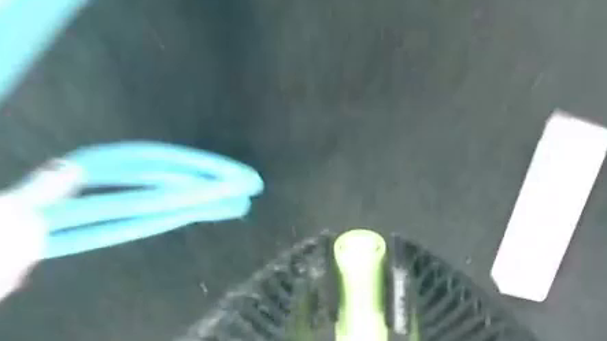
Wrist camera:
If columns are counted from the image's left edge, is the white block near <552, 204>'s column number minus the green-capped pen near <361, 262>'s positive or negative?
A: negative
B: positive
B: positive
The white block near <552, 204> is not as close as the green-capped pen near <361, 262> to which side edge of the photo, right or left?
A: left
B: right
A: left
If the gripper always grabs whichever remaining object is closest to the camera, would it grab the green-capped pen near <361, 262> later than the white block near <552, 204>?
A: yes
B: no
B: no
